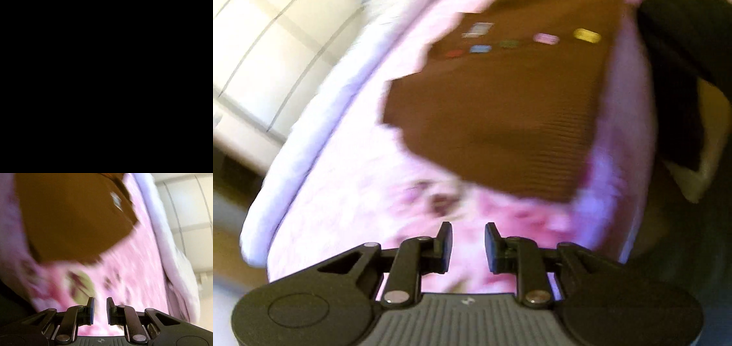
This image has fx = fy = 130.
Could you figure out which of the surface at (59, 336) and the pink blanket located at (127, 270) is farther away? Format: JSON
Answer: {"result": "pink blanket located at (127, 270)"}
Could you figure out which of the surface at (161, 193) and the surface at (207, 311) is farther away? Format: JSON
Answer: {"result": "surface at (161, 193)"}
Could you figure out which of the surface at (139, 218) and the surface at (125, 297) is farther away? Format: JSON
Answer: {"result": "surface at (139, 218)"}
Could you figure out which of the surface at (63, 236) and the surface at (181, 178) is farther away? Format: JSON
Answer: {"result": "surface at (181, 178)"}
Estimate how far the surface at (139, 218) lies from the pink blanket located at (127, 270) in the physical scene. (in cm) Format: JSON
Answer: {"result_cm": 37.0}
What's the distance between the surface at (59, 336) and the surface at (125, 297)? (in cm) Format: JSON
Answer: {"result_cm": 22.2}
